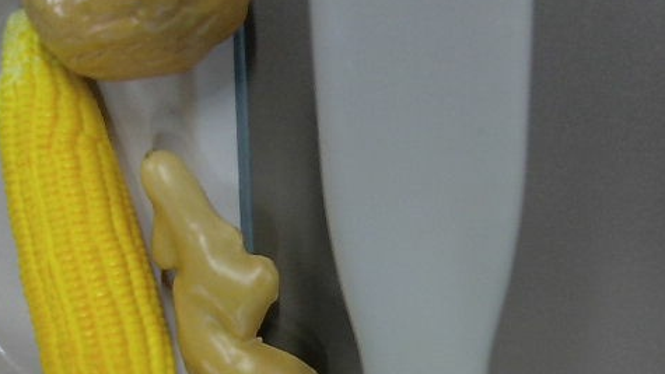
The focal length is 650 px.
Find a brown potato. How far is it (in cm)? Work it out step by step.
Location: (118, 11)
Edges: (27, 14), (245, 14)
Size in pixels = 245 - 27 = 218 px
Physical size ~ 8.0 cm
Distance from the camera = focal length * physical size / size in pixels = 650 * 8.0 / 218 = 23.9 cm
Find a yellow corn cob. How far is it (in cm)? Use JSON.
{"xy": [90, 290], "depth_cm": 25.7}
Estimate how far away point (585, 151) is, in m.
0.26
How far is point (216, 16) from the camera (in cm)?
25.1
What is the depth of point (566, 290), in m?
0.26
